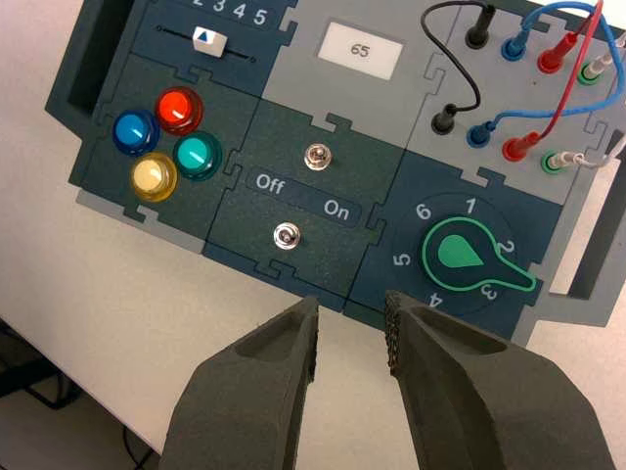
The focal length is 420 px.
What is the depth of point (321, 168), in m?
0.27
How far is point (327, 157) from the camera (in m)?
0.27
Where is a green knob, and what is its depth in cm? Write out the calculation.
Position in the image: (469, 256)
Opposite edges: (479, 222), (479, 287)
Span in the image = 287 − 222 = 65 px
Actual span ≈ 3.9 cm
Distance = focal length × actual span ÷ span in the image = 420 × 3.9 ÷ 65 = 25.2 cm
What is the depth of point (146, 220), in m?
0.28
